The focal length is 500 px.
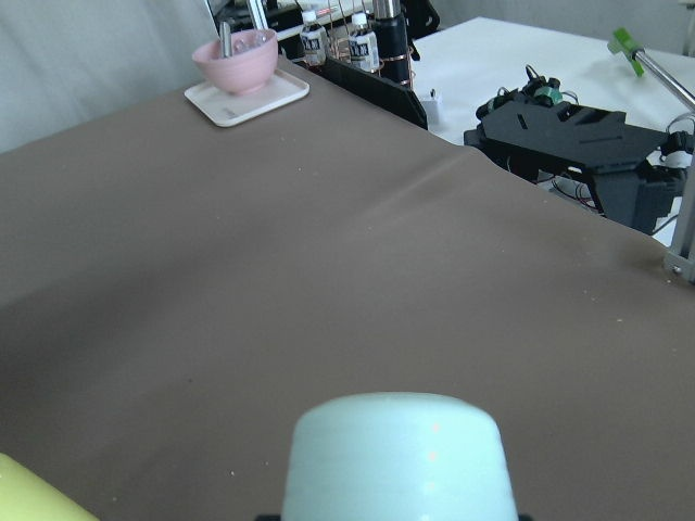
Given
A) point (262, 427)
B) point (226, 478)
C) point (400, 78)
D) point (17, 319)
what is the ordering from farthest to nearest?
1. point (400, 78)
2. point (17, 319)
3. point (262, 427)
4. point (226, 478)

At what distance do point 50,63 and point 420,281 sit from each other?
1.63 metres

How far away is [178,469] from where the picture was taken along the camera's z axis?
17.12 inches

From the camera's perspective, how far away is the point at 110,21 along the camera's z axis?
1650mm

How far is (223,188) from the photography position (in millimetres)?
824

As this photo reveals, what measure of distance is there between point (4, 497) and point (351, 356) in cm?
29.7

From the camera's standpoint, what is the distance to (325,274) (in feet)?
1.97

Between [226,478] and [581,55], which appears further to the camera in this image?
[581,55]

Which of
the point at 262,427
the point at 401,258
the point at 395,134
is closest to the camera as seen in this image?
the point at 262,427

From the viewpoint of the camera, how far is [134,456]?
45.4 centimetres

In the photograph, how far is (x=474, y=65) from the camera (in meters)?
1.28

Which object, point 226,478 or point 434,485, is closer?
point 434,485

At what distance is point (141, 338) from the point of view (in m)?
0.58

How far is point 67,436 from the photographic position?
0.49 metres

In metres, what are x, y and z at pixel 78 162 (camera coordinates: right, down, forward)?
(-0.561, -0.201, 1.041)

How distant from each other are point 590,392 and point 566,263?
0.537 ft

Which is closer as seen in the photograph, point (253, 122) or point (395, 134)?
point (395, 134)

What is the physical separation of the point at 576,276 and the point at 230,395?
0.37m

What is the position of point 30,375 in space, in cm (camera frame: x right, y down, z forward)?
(-35.9, 13.1, 56.6)

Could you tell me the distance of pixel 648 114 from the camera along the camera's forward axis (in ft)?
3.04

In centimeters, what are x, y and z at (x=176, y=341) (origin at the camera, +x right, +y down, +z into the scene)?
(-19.3, 9.2, 56.1)

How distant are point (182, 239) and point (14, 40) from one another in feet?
4.31

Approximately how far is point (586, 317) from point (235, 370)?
0.35m
